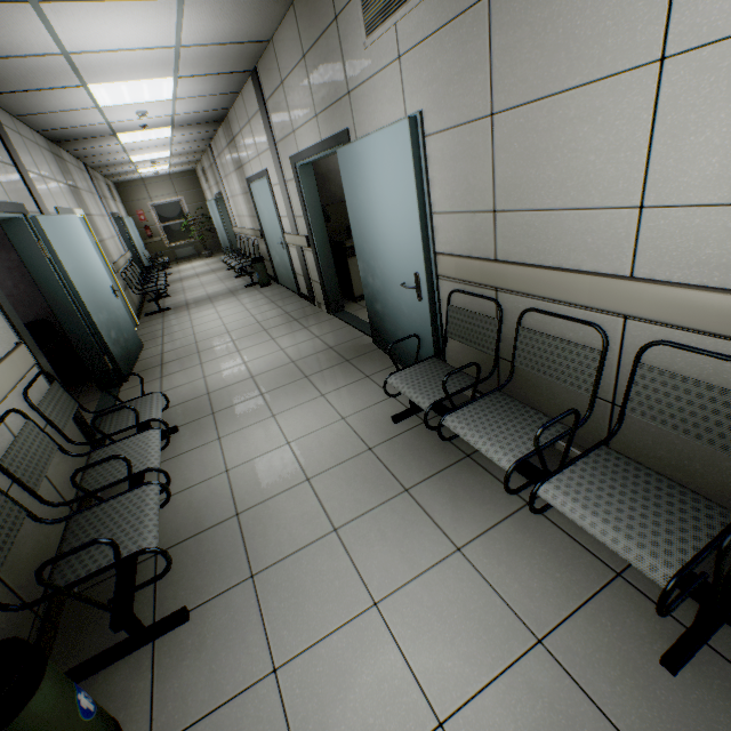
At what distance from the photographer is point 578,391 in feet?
6.29

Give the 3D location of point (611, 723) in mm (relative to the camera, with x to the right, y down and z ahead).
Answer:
(840, 1223, 1248)

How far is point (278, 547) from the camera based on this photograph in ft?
6.94

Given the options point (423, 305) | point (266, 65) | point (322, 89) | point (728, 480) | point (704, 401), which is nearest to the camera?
point (704, 401)

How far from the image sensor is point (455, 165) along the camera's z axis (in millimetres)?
2322

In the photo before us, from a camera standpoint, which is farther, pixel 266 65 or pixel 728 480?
pixel 266 65

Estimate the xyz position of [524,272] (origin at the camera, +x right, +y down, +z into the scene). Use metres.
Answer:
(0.91, -0.53, 2.08)

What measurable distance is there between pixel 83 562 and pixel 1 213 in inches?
134

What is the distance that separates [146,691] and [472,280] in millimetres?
2764

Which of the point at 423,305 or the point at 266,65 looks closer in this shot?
the point at 423,305

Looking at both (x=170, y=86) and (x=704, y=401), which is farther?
(x=170, y=86)

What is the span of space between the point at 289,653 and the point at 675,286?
7.35ft

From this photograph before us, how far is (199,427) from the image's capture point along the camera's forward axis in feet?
11.3

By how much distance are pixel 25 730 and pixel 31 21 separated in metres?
4.39

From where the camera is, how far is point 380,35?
2.49m

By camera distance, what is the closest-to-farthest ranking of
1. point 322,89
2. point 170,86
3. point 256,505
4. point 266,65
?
point 256,505 < point 322,89 < point 266,65 < point 170,86

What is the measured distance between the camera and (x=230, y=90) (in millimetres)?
5531

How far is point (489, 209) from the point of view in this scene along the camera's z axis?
7.24ft

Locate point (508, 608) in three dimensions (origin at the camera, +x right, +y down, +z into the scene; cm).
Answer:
(63, 107, 162)

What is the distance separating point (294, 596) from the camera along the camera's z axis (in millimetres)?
1843

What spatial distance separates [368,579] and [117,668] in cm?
122

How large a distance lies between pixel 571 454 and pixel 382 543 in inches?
51.5

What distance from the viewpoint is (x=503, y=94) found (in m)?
1.86
